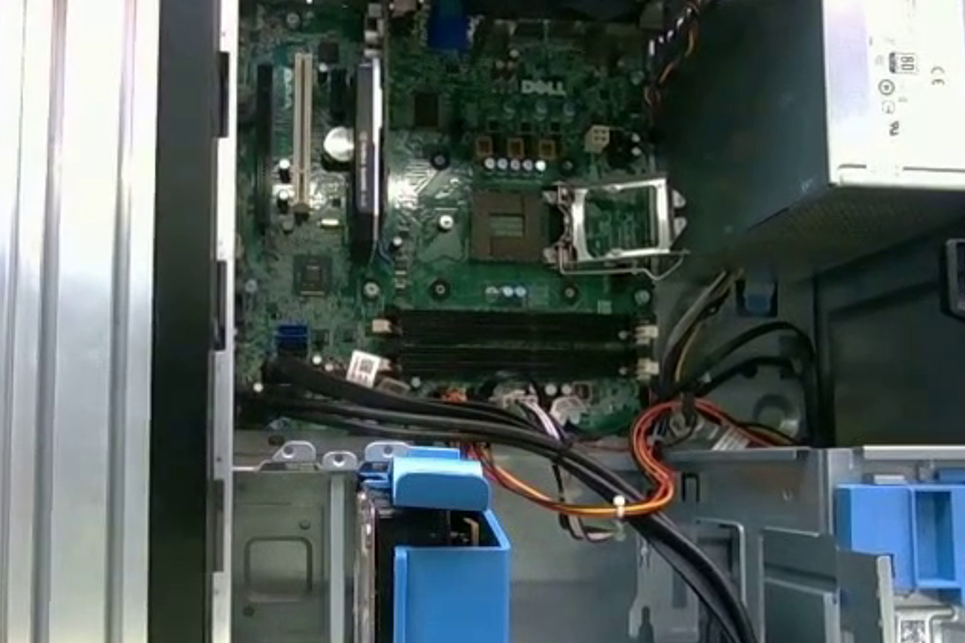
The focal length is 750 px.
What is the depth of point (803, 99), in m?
0.31
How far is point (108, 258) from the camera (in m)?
0.42
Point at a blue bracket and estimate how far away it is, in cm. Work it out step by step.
Position in the image: (931, 524)
Endpoints: (911, 485), (911, 590)
Apparent span = 590 − 485 = 105 px
Real span ≈ 3.9 cm
Depth = focal length × real span / apparent span = 750 × 3.9 / 105 = 27.9 cm
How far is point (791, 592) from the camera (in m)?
0.30
